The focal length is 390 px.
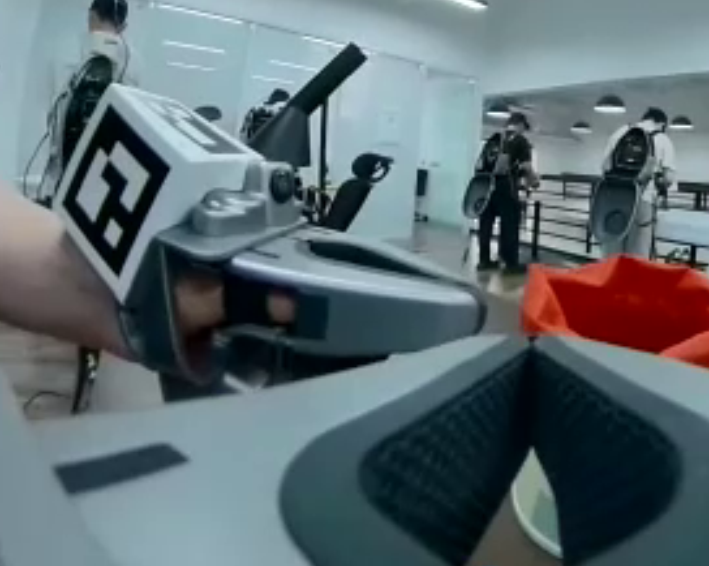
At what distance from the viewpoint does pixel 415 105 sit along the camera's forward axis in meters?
4.93

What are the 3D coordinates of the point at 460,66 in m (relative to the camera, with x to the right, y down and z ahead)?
(1.319, -3.041, 4.956)

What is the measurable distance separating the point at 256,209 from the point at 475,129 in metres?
5.66

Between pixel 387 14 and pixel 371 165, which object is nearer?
pixel 371 165

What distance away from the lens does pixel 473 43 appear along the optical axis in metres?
4.89

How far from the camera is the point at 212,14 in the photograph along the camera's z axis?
151.19 inches

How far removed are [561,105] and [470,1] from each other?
232.5cm

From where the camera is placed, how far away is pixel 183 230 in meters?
0.17

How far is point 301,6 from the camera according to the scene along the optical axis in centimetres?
408.5

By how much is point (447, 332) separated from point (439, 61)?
5.64 meters

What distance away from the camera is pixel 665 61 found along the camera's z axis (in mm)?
2553

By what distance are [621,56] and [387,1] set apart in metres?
3.11

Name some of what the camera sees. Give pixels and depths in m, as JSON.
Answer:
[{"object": "orange bag", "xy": [629, 309], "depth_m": 0.339}]

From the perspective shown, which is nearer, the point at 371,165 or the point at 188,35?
the point at 371,165

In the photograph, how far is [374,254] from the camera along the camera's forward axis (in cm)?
23.1

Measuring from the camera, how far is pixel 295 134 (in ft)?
2.22

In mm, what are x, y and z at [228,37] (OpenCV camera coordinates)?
(-1563, -2445, 3985)

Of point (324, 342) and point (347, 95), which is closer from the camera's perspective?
point (324, 342)
